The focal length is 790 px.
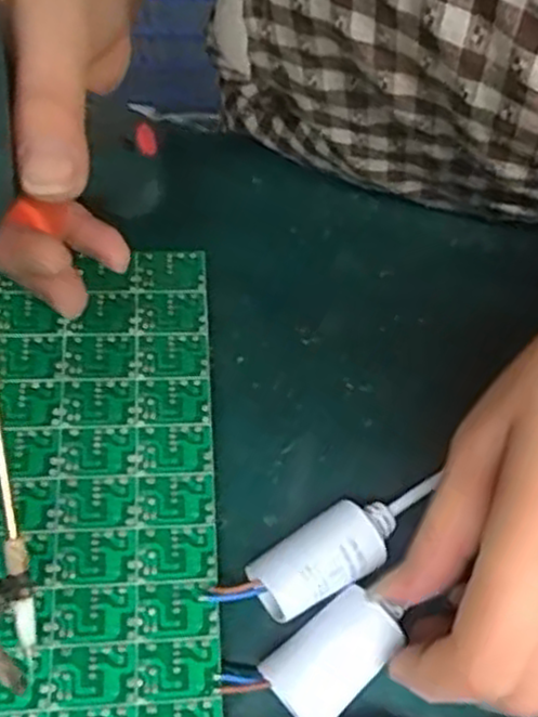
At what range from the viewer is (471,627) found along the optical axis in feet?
0.685

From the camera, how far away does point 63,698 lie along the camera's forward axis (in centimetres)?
24.7

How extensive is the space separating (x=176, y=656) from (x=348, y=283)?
0.163 metres

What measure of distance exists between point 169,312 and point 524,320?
140 millimetres

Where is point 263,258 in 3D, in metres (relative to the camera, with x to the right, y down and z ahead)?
(-0.002, -0.042, 0.336)

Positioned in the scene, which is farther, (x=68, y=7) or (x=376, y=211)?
(x=376, y=211)

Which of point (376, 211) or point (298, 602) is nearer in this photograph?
point (298, 602)

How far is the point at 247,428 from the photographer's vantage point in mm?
303

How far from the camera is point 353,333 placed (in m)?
0.322

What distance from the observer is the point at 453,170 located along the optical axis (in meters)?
0.286

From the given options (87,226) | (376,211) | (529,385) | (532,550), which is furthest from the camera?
(376,211)

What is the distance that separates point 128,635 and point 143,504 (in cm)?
4.5

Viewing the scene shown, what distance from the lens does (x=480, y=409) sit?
0.787 ft

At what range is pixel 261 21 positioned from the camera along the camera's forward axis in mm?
245

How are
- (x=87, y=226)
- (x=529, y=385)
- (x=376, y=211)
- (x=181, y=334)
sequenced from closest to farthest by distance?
(x=529, y=385), (x=87, y=226), (x=181, y=334), (x=376, y=211)

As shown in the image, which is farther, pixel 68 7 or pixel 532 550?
pixel 68 7

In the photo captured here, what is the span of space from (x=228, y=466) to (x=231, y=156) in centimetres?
14.6

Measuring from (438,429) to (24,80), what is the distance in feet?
0.599

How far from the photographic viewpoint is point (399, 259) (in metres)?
0.336

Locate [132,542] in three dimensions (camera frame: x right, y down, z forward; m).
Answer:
(-0.047, 0.064, 0.271)

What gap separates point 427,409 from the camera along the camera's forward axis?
0.302 m

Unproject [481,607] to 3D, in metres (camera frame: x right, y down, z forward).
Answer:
(0.057, 0.067, 0.208)
